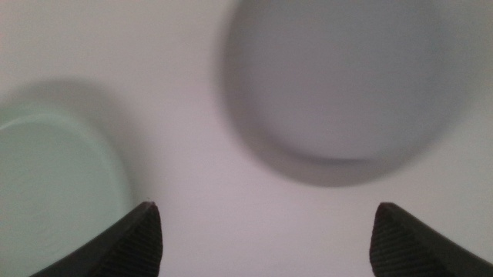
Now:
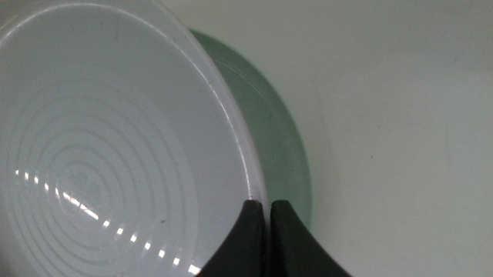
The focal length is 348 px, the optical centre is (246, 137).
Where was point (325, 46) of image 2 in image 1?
[130, 104]
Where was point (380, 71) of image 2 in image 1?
[164, 116]
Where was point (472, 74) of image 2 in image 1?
[213, 113]
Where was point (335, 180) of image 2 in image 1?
[148, 187]
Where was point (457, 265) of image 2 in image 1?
[222, 226]
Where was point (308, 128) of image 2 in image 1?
[127, 156]
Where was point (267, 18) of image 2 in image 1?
[92, 90]
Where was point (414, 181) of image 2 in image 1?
[192, 180]
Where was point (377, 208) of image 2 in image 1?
[174, 200]
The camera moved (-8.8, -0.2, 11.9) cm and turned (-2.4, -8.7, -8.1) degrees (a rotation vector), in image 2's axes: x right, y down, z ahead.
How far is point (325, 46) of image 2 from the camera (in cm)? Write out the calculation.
In image 1: (130, 104)
Lens distortion: small
With the camera's turn undone = (130, 104) rotated by (2.4, 8.7, 8.1) degrees = (192, 79)
Disparity in x = 192 - 325 = -133 px
Pixels from centre = 192 - 246 = -54 px
Depth = (focal length * move right - pixels from centre * move ahead) / disparity = (348 * (-8.8) - (-54) * 11.9) / (-133) = (-3062.4 - (-642.6)) / (-133) = -2419.8 / (-133) = 18.2 cm
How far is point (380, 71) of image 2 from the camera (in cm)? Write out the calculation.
In image 1: (164, 116)
Lens distortion: small
With the camera's turn undone = (164, 116) rotated by (2.4, 8.7, 8.1) degrees = (223, 95)
Disparity in x = 223 - 380 = -157 px
Pixels from centre = 223 - 246 = -23 px
Depth = (focal length * move right - pixels from centre * move ahead) / disparity = (348 * (-8.8) - (-23) * 11.9) / (-157) = (-3062.4 - (-273.7)) / (-157) = -2788.7 / (-157) = 17.8 cm
